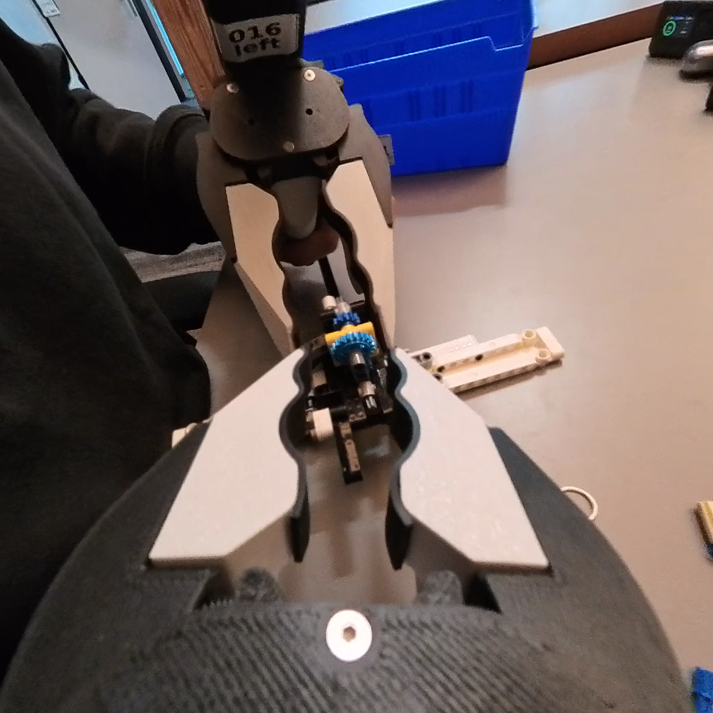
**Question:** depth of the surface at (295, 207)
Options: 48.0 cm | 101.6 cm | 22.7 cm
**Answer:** 22.7 cm

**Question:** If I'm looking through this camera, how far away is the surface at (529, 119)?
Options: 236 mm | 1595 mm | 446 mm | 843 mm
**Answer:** 446 mm

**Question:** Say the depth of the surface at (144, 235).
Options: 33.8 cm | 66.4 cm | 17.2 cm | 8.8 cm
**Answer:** 33.8 cm

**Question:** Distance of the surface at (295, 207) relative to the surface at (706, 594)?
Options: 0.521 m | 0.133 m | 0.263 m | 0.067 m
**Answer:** 0.263 m

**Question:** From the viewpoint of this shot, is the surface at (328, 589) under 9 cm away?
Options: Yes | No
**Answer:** No

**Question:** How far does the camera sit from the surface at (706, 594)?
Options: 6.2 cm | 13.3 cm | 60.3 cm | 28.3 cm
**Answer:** 13.3 cm

